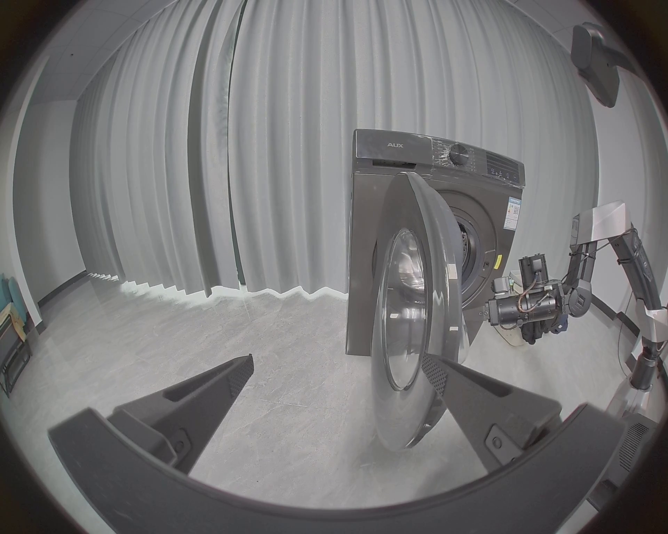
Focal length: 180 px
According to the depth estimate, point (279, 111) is 79.6 cm from the camera.
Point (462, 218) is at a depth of 47.6 cm.
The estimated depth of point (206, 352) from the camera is 71.4 cm.
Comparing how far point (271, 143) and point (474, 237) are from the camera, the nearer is point (474, 237).
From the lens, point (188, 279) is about 99.7 cm away.
